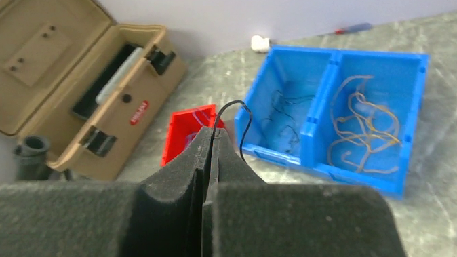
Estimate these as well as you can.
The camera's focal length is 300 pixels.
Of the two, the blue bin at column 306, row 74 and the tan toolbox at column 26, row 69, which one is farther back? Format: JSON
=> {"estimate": "tan toolbox"}
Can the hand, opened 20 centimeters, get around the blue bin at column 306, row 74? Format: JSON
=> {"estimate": false}
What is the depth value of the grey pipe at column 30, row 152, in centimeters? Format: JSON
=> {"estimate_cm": 62.0}
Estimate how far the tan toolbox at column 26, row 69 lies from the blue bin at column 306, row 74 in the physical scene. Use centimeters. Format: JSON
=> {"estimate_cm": 72.6}
